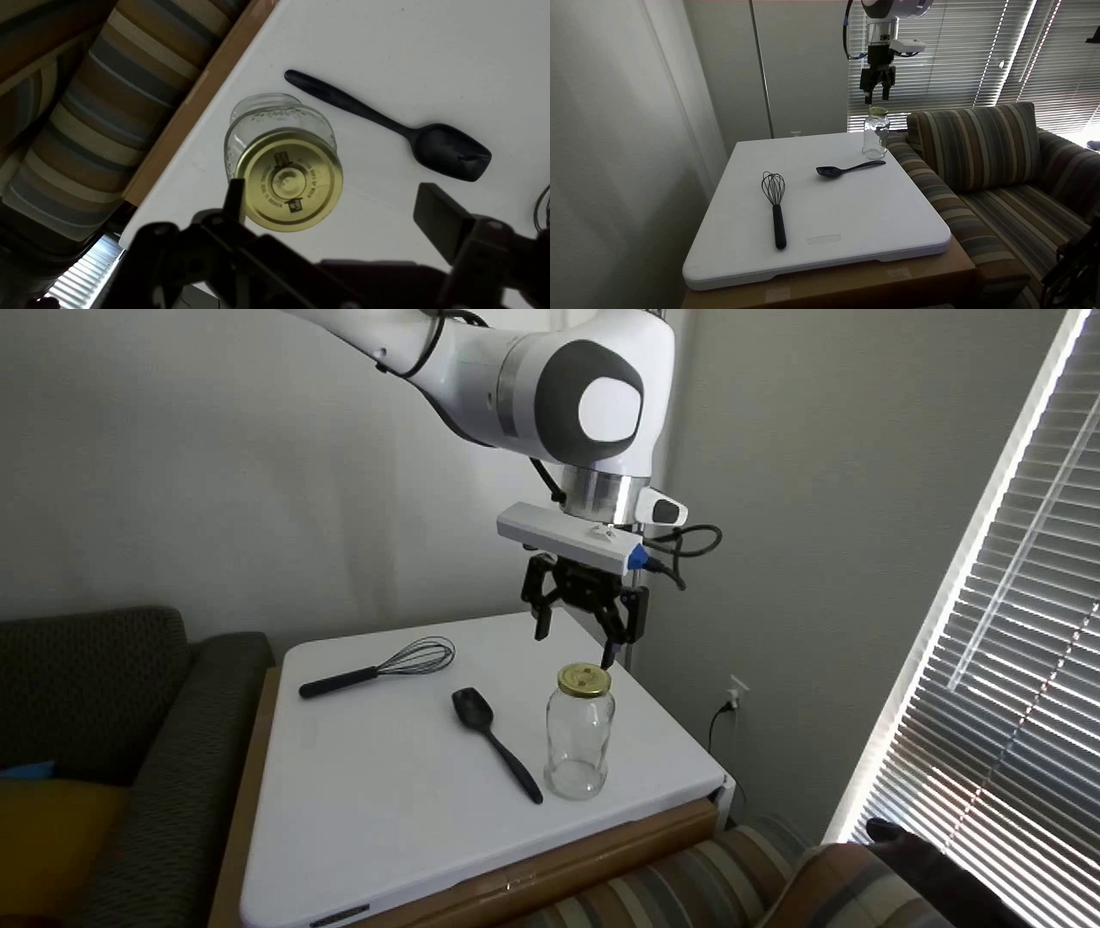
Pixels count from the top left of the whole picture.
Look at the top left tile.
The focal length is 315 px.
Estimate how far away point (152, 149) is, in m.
0.39
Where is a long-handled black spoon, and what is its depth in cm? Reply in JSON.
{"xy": [398, 128], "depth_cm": 36.2}
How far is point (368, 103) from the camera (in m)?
0.36
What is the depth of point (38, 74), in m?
0.35
